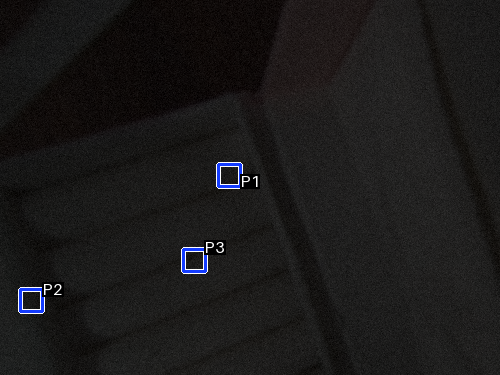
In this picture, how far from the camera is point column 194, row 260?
about 15 cm

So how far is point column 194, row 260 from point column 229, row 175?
about 3 cm

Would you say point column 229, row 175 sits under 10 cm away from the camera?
nope

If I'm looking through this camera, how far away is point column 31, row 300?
about 13 cm

